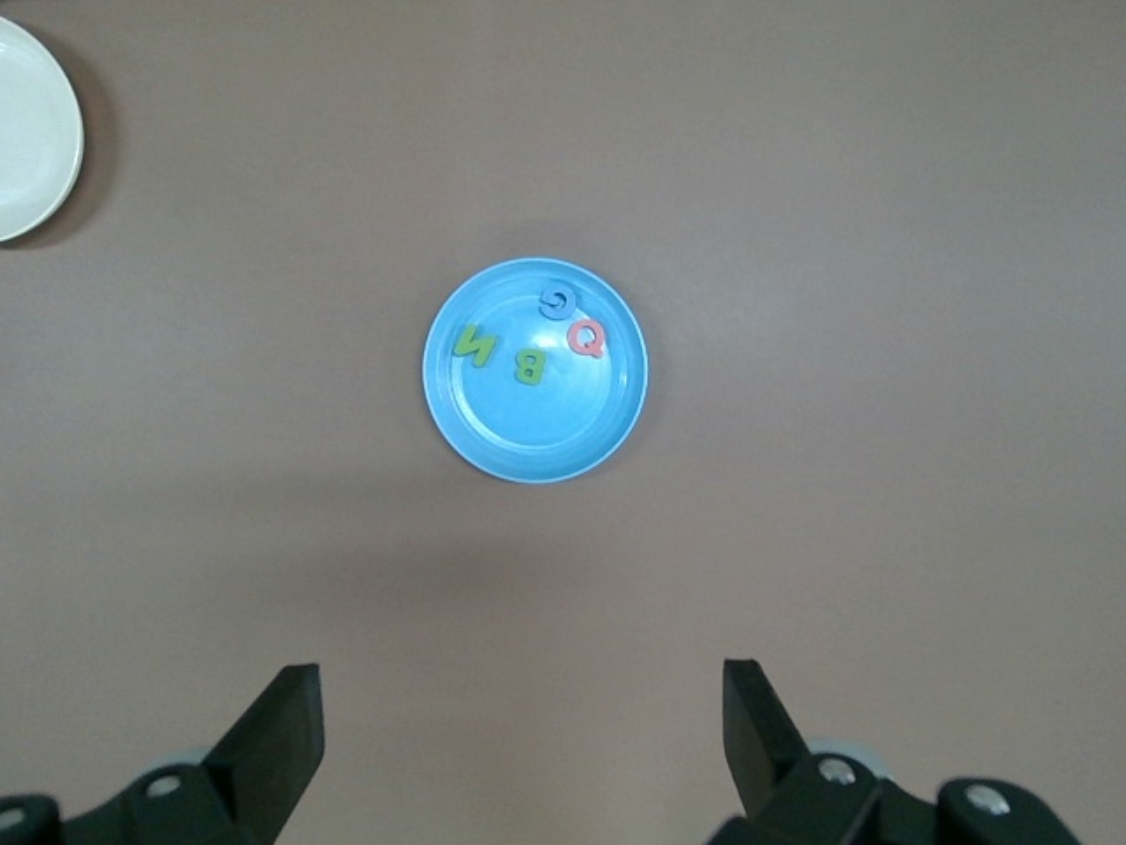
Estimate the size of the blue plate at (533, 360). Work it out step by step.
Physical size ~ 19.7 cm
Opposite edges: (456, 291), (614, 449)
Apparent size = sqrt((614 - 456)**2 + (449 - 291)**2) = 223 px
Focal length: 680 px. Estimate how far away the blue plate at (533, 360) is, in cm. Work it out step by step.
Distance from the camera = focal length * physical size / apparent size = 680 * 19.7 / 223 = 60.1 cm
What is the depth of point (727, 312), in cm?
62.0
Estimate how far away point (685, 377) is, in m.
0.62
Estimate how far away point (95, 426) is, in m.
0.63
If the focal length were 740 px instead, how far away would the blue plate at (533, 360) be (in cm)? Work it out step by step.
Distance from the camera = focal length * physical size / apparent size = 740 * 19.7 / 223 = 65.4 cm
